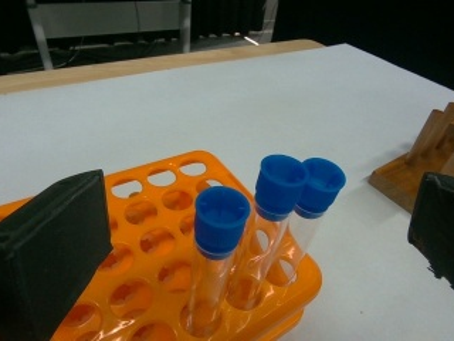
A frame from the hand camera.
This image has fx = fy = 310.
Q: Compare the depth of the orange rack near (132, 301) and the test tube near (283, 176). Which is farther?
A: The orange rack is deeper.
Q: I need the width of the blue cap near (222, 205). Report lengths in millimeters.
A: About 14 millimeters.
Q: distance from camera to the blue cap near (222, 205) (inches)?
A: 3.7 inches from the camera.
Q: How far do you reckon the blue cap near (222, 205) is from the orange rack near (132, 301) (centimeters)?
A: My estimate is 7.7 centimeters.
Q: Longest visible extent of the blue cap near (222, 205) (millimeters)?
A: It measures roughly 22 millimeters.
